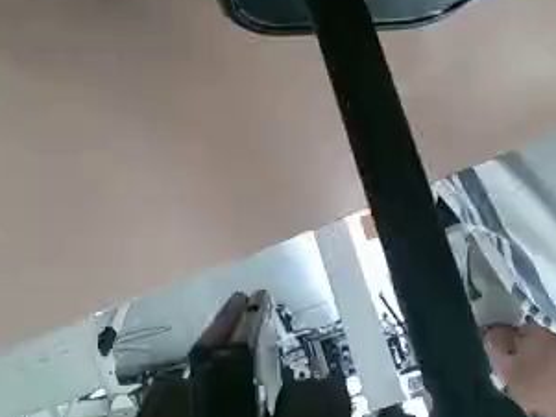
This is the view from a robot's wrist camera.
range to the point at (460, 58) - 40.6 centimetres
the point at (67, 26) camera distance - 28.0 centimetres
the point at (178, 10) to the point at (518, 10) dist - 18.7 centimetres
depth reading for the point at (311, 54) - 35.4 centimetres
the point at (30, 395) vs the point at (518, 10) closest - the point at (518, 10)
camera range to the point at (178, 10) - 28.9 centimetres
the point at (398, 135) distance from lens - 20.8 centimetres
dist the point at (30, 395) to the point at (67, 26) - 274.4 centimetres
